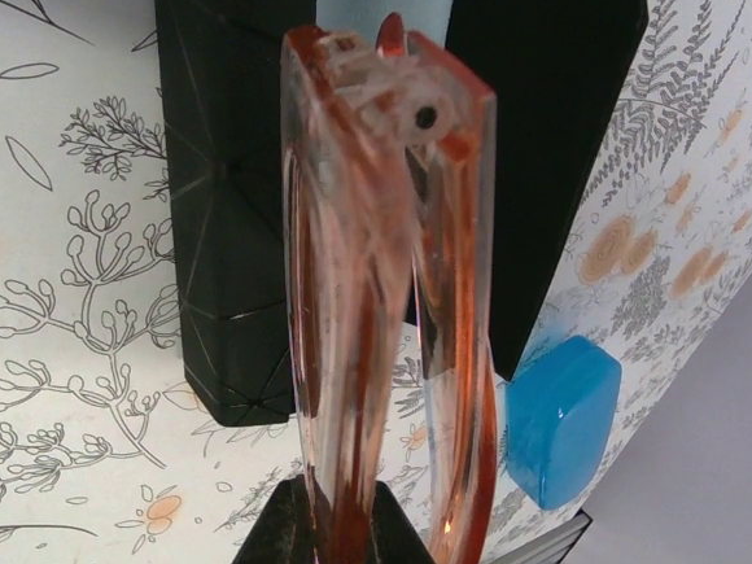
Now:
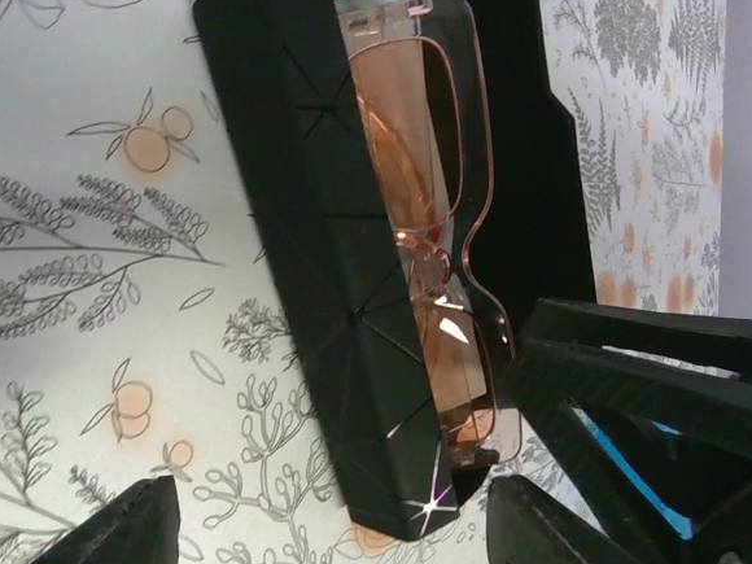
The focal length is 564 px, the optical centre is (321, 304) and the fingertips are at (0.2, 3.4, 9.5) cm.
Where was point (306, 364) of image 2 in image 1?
[174, 200]
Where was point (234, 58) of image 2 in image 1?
out of view
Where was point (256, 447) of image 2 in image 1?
[82, 272]
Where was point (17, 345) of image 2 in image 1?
out of view
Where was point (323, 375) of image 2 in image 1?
[185, 218]
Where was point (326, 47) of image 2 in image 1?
out of view
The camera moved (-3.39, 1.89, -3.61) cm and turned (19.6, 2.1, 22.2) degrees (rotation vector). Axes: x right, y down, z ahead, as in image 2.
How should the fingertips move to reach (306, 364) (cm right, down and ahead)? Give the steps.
In image 1: (174, 200)
Lens distortion: small
Without the rotation = (174, 200) rotated by (-19.6, -2.1, -22.2) degrees = (158, 459)
Shift in x = 158 - 306 = -148 px
Pixels from centre = 158 - 321 = -163 px
Depth = (focal length · move right - pixels from centre · move ahead) / shift = (564 · (-3.39) - (-163) · (-3.61)) / (-148) = (-1911.96 - 588.43) / (-148) = -2500.39 / (-148) = 16.9 cm
Right of the camera = (x - centre x) · depth / focal length = (306 - 321) · 16.9 / 564 = -0.4 cm
Down from the camera = (y - centre y) · depth / focal length = (364 - 304) · 16.9 / 564 = 1.8 cm
From the fingertips = (right, down, depth) - fingertips = (-0.4, 1.8, 16.9) - (0.2, 3.4, 9.5) = (-0.6, -1.6, 7.4) cm
Between the fingers? no
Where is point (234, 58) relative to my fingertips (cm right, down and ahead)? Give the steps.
In image 1: out of view, so can't triangulate
Depth by eye ≈ 14.0 cm
Right of the camera = (x - centre x) · depth / focal length = (234 - 321) · 14.0 / 564 = -2.2 cm
Down from the camera = (y - centre y) · depth / focal length = (58 - 304) · 14.0 / 564 = -6.1 cm
From the fingertips = (right, down, depth) - fingertips = (-2.2, -6.1, 14.0) - (0.2, 3.4, 9.5) = (-2.4, -9.5, 4.5) cm
Between the fingers? no
